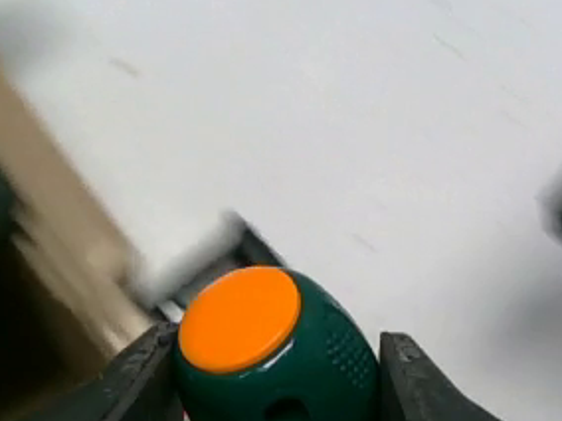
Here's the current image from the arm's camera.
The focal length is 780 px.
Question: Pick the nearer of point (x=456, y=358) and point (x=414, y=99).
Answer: Point (x=456, y=358).

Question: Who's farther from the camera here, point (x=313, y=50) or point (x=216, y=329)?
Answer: Point (x=313, y=50).

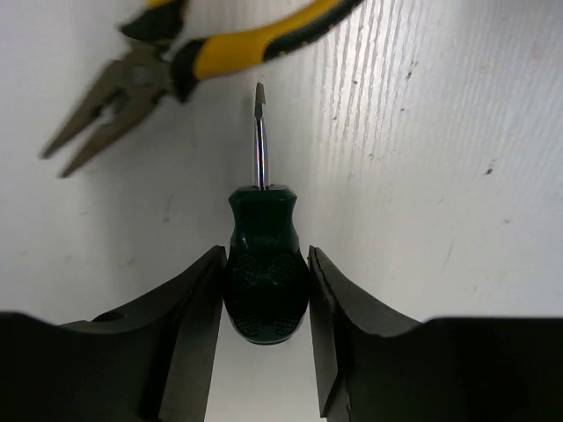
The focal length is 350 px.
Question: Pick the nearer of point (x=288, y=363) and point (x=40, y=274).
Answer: Point (x=40, y=274).

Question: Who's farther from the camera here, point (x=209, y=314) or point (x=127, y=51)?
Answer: Point (x=127, y=51).

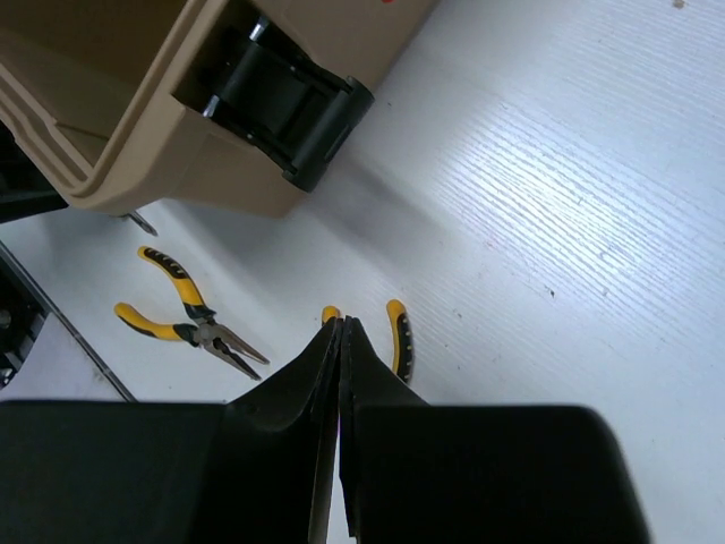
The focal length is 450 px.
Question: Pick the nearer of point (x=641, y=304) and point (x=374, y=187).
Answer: Point (x=641, y=304).

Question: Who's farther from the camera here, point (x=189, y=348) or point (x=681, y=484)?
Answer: Point (x=189, y=348).

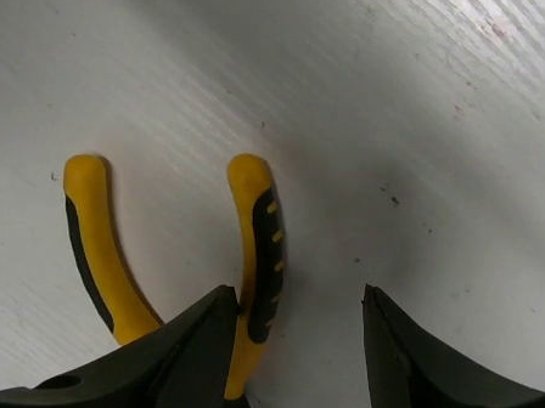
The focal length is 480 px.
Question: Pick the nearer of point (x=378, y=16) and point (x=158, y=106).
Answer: Point (x=378, y=16).

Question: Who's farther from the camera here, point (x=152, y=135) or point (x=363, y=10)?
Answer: Point (x=152, y=135).

